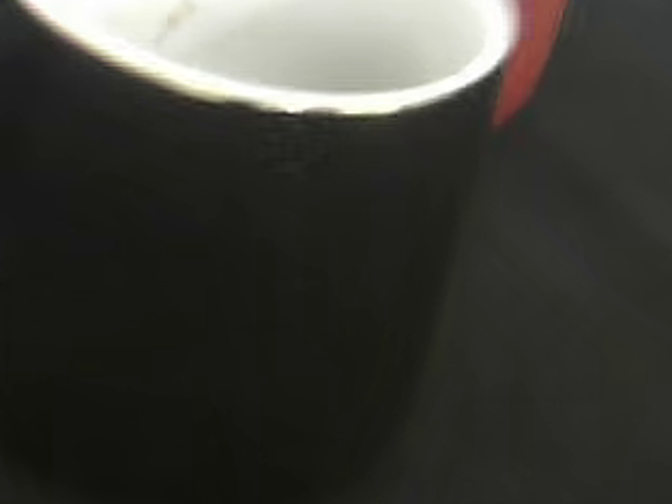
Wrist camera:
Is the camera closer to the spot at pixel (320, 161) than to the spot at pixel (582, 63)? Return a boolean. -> true
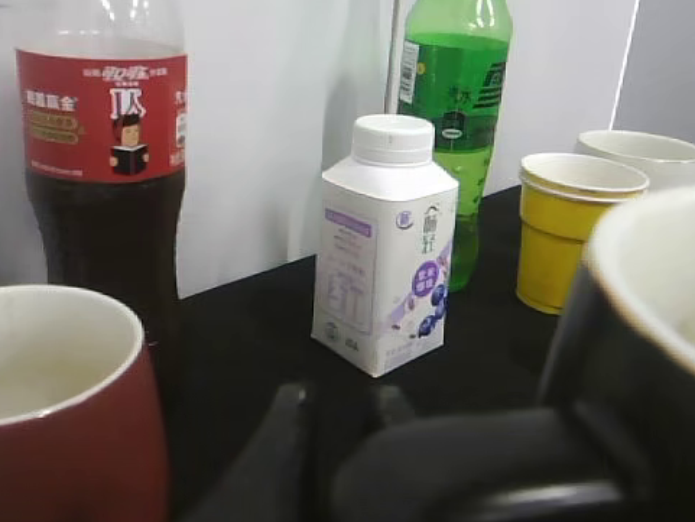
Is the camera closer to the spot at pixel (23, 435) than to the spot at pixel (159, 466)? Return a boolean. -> true
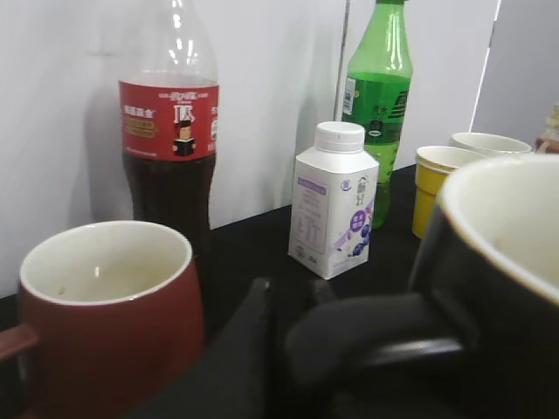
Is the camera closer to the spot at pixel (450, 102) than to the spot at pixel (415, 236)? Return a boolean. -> false
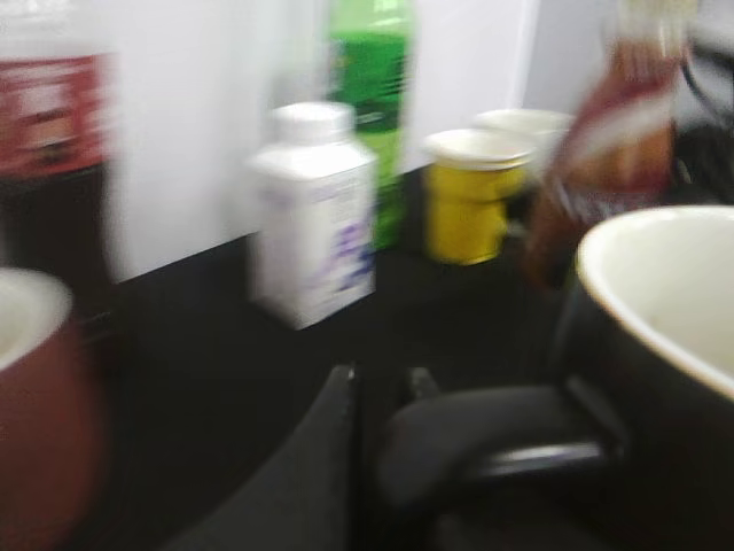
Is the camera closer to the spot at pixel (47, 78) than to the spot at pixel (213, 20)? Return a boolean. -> true
